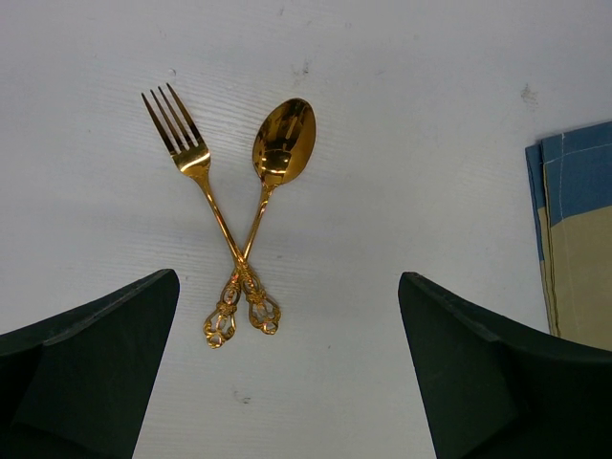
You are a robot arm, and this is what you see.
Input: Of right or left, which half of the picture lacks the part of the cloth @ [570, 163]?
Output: left
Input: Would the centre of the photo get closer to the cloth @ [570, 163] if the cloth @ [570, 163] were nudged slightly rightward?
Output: no
